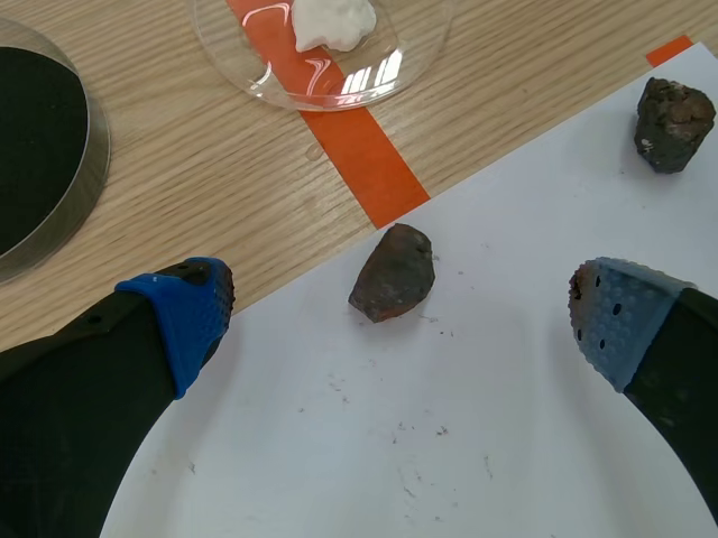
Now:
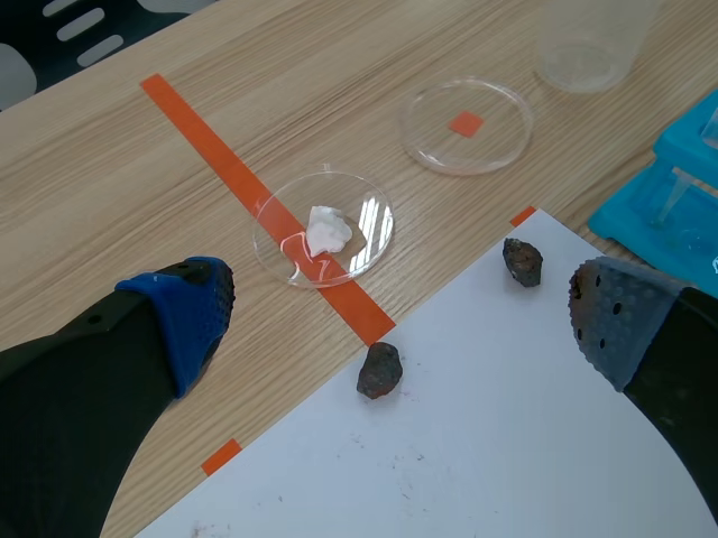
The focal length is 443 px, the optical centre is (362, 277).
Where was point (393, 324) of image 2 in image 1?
[424, 196]
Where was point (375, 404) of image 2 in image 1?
[377, 329]
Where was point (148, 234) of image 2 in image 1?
out of view
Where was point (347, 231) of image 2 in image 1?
[368, 14]
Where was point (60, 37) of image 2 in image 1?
out of view
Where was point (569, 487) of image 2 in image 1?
[675, 511]
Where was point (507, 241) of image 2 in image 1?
[658, 82]
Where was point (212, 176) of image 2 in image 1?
out of view
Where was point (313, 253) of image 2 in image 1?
[301, 46]
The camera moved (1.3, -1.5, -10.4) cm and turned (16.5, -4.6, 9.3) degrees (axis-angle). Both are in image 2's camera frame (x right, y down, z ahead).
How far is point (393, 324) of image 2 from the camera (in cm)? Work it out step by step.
Same point in image 1: (424, 196)
Lens distortion: small
Without the rotation = (424, 196) rotated by (-16.5, 4.6, -9.3) degrees = (456, 312)
Parallax in x = 456 - 393 = 63 px
Pixels from centre = 456 - 362 = 94 px
Depth = (focal length * move right - pixels from centre * move ahead) / parallax = (443 * 1.3 - 94 * (-10.4)) / 63 = (575.9 - (-977.6)) / 63 = 1553.5 / 63 = 24.7 cm
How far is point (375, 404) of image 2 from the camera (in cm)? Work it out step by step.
Same point in image 1: (377, 329)
Lens distortion: small
Without the rotation = (377, 329) rotated by (-16.5, 4.6, -9.3) degrees = (435, 461)
Parallax in x = 435 - 375 = 60 px
Pixels from centre = 435 - 362 = 73 px
Depth = (focal length * move right - pixels from centre * move ahead) / parallax = (443 * 1.3 - 73 * (-10.4)) / 60 = (575.9 - (-759.2)) / 60 = 1335.1 / 60 = 22.3 cm
